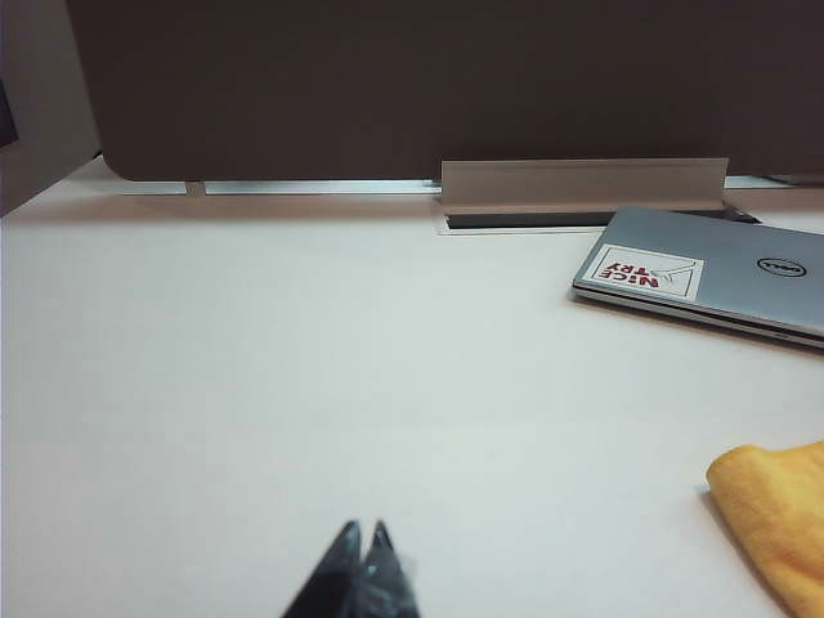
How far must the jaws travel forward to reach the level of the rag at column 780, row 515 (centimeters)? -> 13.2 centimeters
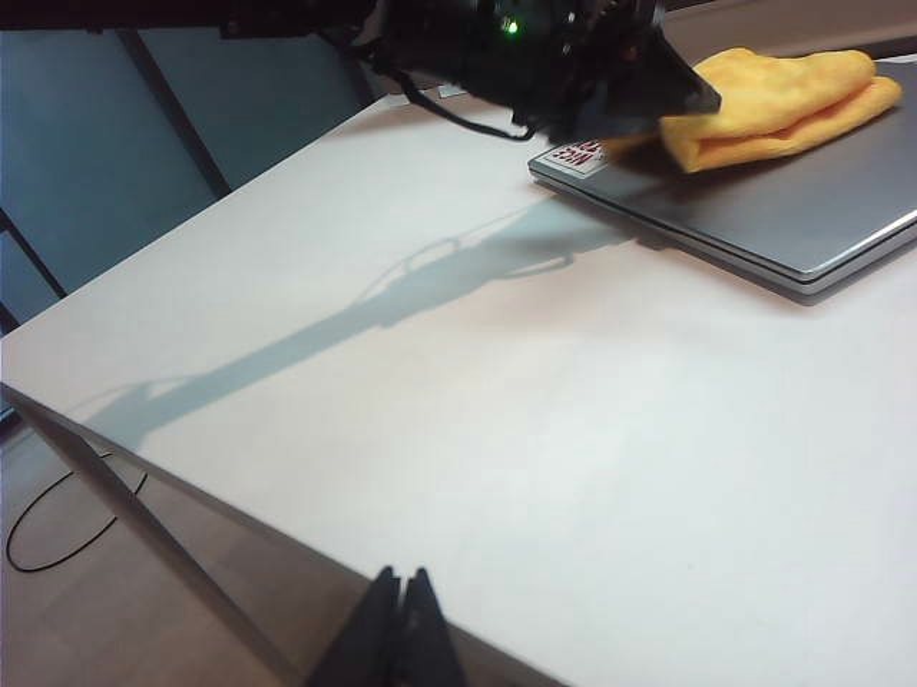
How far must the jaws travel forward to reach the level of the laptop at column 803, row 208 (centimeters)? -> 28.5 centimeters
